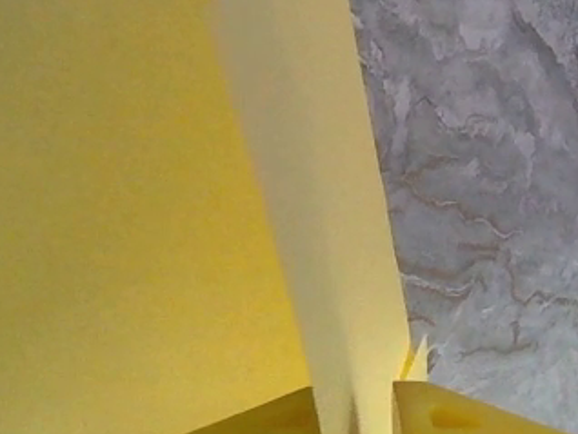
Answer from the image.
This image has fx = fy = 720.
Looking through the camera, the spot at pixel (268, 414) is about 8.3 cm away.
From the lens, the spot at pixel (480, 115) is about 18.0 cm away.
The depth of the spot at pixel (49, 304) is 10.7 cm.
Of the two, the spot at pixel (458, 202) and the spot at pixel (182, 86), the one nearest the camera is the spot at pixel (182, 86).
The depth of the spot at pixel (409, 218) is 16.7 cm.
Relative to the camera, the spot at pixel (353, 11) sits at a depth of 14.0 cm.
